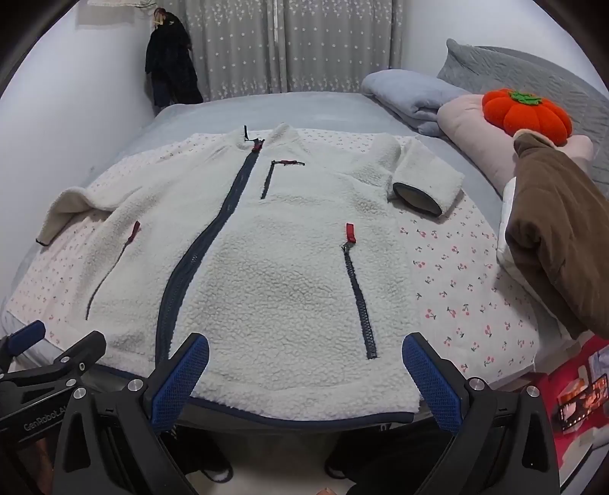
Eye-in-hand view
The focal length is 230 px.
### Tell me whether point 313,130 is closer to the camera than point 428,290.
No.

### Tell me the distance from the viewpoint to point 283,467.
Approx. 43.7 cm.

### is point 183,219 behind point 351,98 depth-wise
No.

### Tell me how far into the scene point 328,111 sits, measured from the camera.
Approx. 87.2 cm.

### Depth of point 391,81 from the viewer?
Approx. 87.7 cm.

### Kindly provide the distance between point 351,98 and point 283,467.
Approx. 169.7 cm.

